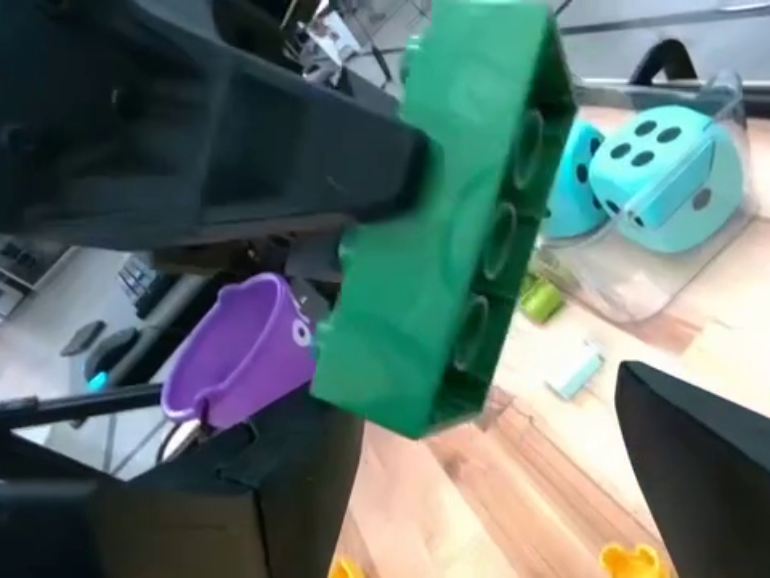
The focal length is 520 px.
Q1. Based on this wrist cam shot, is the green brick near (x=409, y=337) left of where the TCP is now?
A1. yes

